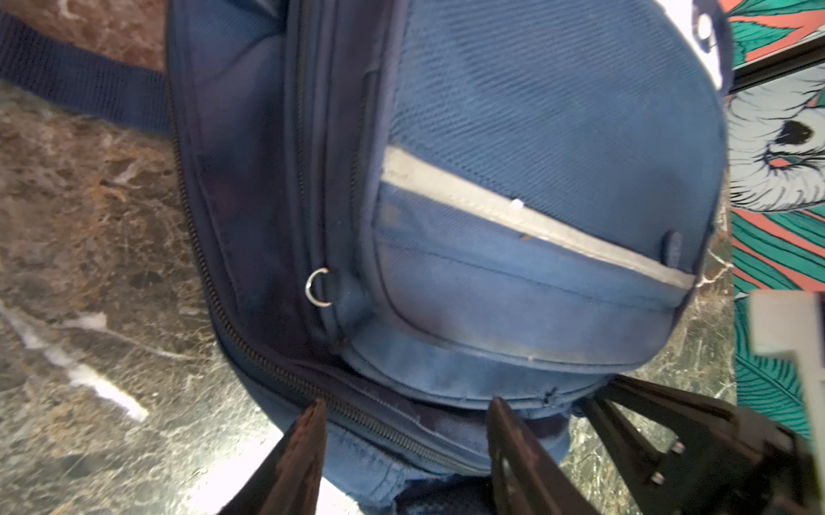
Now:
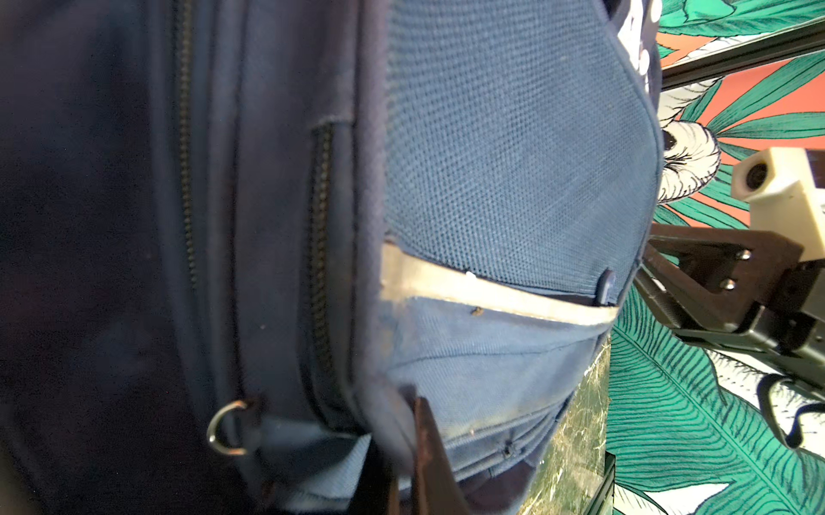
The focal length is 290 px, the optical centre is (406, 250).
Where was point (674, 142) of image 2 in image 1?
[810, 133]
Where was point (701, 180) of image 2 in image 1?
out of view
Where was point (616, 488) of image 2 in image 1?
out of view
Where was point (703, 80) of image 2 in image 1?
out of view
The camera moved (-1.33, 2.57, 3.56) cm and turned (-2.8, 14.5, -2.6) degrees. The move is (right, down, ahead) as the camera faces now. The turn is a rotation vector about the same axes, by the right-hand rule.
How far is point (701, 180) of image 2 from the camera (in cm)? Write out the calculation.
Match in image 1: out of view, so can't triangulate
Depth by eye: about 55.3 cm
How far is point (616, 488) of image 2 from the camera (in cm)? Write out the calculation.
Match in image 1: out of view, so can't triangulate
Depth by eye: about 59.5 cm
